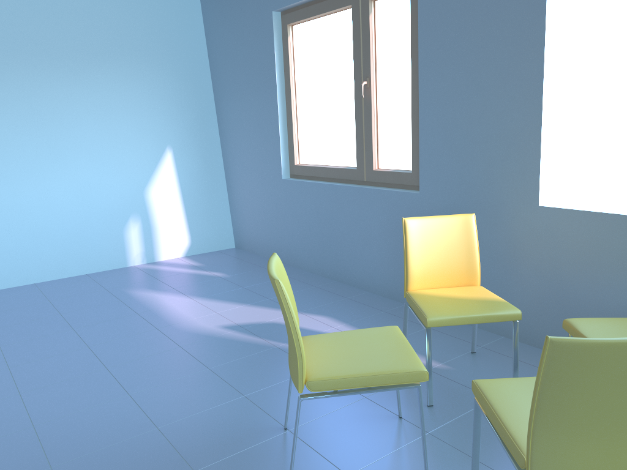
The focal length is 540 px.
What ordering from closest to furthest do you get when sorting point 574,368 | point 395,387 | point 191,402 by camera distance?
point 574,368, point 395,387, point 191,402

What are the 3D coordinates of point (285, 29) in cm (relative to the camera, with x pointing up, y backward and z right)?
(155, -408, -21)

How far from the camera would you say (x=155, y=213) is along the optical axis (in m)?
4.77

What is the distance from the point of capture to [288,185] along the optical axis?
14.1 ft

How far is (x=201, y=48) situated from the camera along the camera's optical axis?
5.01 metres

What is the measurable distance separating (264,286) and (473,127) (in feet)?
6.15

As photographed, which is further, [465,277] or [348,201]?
[348,201]

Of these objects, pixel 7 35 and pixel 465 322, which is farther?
pixel 7 35

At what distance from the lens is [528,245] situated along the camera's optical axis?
2.65 meters

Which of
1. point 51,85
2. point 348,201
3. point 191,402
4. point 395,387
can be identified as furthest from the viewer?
point 51,85

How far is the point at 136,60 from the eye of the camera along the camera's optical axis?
15.3 ft

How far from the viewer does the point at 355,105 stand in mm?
3580

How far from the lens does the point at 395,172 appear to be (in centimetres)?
338

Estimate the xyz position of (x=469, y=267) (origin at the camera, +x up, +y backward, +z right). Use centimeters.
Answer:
(-15, -251, 72)

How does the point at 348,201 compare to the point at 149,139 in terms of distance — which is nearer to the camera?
the point at 348,201

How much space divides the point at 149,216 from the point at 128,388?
2482 millimetres

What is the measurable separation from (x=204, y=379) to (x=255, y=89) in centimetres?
269

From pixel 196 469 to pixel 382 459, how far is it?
25.4 inches

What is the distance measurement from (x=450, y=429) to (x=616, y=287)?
982 mm

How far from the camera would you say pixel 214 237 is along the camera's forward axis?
5092mm

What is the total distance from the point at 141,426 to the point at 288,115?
272cm

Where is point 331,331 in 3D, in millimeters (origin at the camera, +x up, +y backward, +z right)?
(-539, -3035, 101)

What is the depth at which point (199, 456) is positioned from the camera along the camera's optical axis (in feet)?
6.37
